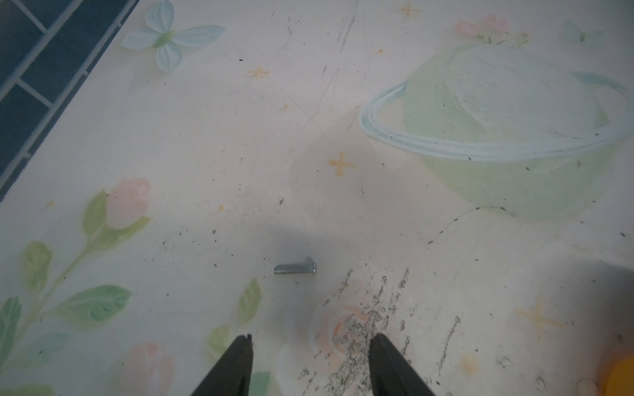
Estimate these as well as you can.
How far are the fingers' ends from the short screw? No need to be exact. Reply in plain English.
The gap between the jaw tips and the short screw is about 79 millimetres.
